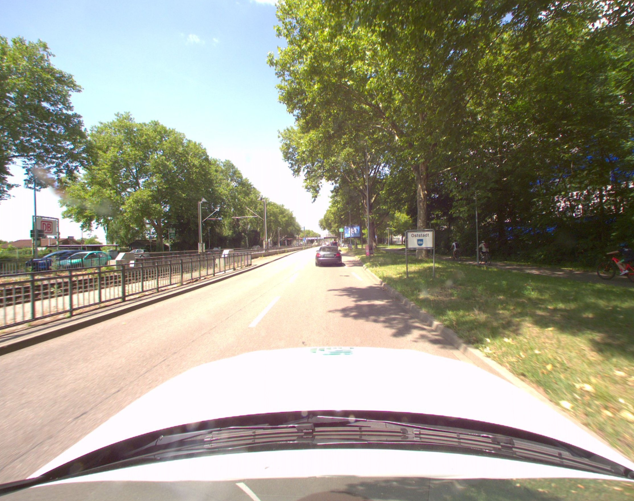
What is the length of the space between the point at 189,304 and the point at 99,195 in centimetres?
4180

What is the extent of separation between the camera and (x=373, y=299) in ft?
24.9

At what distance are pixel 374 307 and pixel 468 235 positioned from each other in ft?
80.0

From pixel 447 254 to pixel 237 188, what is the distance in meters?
49.7

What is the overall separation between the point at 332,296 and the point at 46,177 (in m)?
32.0

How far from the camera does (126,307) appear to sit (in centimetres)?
674

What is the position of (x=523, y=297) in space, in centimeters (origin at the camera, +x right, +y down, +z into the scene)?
(448, 101, 581)

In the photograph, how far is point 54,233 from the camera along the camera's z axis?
36868 millimetres

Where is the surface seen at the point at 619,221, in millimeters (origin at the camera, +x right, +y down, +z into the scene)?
(14988, -1404, 12982)

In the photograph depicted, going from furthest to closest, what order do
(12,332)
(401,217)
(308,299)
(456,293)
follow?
1. (401,217)
2. (308,299)
3. (456,293)
4. (12,332)

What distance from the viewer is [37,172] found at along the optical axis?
24531 mm

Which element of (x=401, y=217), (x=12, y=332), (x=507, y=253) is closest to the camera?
(x=12, y=332)

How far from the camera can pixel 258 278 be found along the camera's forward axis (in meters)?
13.1

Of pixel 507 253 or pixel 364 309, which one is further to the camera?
pixel 507 253

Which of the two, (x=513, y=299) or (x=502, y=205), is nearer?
(x=513, y=299)

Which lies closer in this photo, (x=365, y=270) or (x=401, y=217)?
(x=365, y=270)

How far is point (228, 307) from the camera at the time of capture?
7069 mm

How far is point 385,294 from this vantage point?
8.32 meters

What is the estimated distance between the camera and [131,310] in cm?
669

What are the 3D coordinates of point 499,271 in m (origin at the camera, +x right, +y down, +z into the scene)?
(9.60, 1.07, 14.07)

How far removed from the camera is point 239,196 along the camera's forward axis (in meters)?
65.5

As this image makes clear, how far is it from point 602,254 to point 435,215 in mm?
28653

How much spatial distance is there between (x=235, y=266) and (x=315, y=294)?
11.6m
